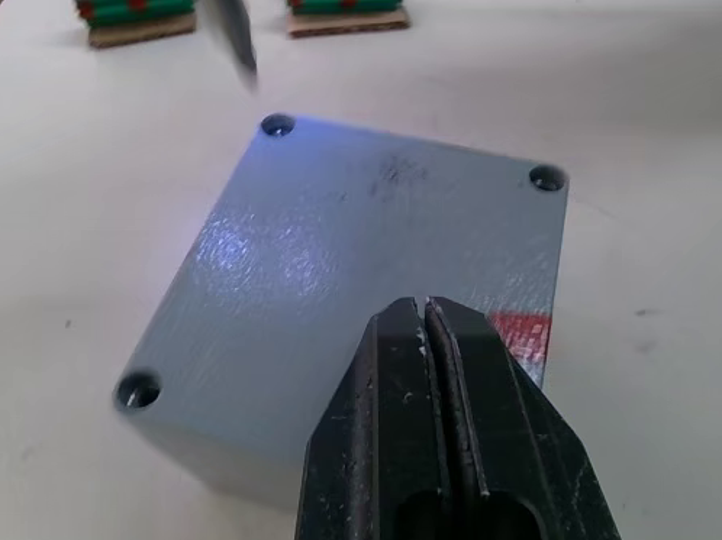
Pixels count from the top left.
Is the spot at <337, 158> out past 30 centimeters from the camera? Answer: nope
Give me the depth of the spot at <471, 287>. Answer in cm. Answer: 10.9 centimeters
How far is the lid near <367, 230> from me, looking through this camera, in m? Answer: 0.116 meters
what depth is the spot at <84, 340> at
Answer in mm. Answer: 165 millimeters
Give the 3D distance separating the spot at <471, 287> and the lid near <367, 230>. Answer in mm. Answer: 24 millimeters
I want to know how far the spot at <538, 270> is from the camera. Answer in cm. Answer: 11.0 centimeters
